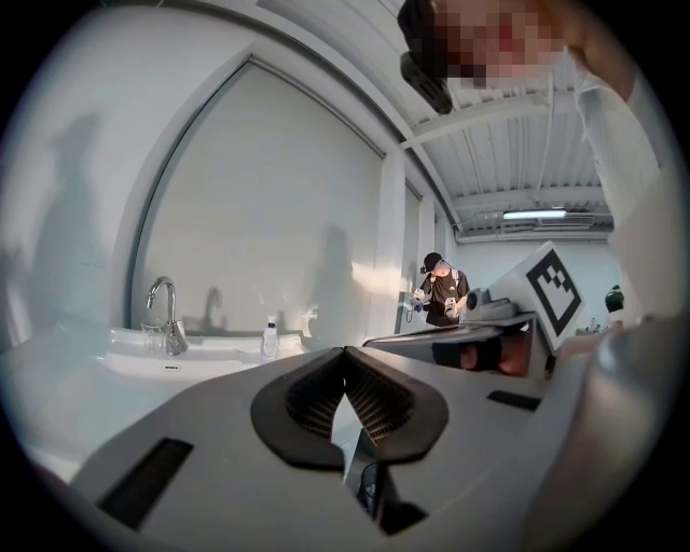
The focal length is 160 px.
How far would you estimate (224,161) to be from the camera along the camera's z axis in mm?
566

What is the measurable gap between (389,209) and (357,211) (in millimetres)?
354

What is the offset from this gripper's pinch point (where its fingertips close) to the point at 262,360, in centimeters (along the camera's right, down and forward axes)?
(-29.2, 25.9, 39.2)

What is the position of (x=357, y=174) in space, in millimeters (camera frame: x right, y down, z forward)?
(122, -804, 1197)

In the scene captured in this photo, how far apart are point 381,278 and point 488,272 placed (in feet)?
9.54

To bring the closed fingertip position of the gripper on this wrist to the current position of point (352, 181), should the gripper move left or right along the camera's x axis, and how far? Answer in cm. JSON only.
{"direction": "right", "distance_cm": 6.6}

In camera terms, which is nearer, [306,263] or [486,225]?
[306,263]

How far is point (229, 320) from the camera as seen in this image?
619 millimetres

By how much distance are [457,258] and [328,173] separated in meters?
3.27

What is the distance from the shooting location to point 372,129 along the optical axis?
1159mm

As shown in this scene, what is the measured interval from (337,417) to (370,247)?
1185 millimetres

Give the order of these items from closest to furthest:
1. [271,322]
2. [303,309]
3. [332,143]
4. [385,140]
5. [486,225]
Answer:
1. [271,322]
2. [303,309]
3. [332,143]
4. [385,140]
5. [486,225]

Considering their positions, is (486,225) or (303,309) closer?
(303,309)

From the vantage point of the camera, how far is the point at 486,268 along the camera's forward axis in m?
2.63

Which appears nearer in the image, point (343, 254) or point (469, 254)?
point (343, 254)

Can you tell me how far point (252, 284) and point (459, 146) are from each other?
235.8 cm

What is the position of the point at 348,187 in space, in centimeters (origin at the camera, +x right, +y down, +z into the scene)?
(4.7, -64.3, 112.9)

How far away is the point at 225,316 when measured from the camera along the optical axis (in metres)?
0.61

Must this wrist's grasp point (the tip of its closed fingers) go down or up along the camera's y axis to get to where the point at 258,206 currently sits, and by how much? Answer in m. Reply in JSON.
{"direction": "up", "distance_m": 0.375}

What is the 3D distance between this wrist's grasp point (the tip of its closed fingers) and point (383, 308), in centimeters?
123.3

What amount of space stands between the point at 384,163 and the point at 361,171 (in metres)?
0.43

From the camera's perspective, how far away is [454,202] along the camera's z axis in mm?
2234

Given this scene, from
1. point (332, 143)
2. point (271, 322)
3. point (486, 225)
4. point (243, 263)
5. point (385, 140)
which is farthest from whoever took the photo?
point (486, 225)

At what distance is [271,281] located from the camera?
0.76m

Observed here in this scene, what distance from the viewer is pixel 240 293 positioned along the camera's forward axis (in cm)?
66.1

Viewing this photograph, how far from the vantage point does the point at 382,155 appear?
4.678 ft

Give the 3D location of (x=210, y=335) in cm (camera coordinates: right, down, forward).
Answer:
(-56.5, 27.1, 55.8)
